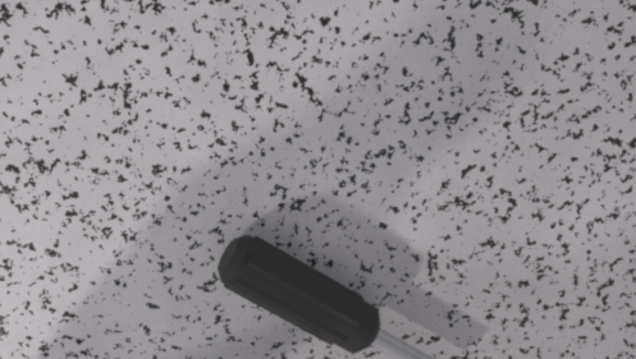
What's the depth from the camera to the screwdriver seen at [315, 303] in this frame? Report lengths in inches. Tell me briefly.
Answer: The camera is 9.8 in from the screwdriver seen at [315, 303].
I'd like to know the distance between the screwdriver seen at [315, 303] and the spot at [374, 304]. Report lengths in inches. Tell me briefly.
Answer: Close to 1.3 in.
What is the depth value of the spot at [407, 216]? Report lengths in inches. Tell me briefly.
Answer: Somewhere near 10.3 in.
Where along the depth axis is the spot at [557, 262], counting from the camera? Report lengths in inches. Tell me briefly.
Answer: It's 10.9 in away.
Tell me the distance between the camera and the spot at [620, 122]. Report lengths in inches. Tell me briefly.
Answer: The depth is 10.2 in.
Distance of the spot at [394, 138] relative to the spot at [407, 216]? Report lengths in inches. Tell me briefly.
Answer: Estimated: 1.1 in.
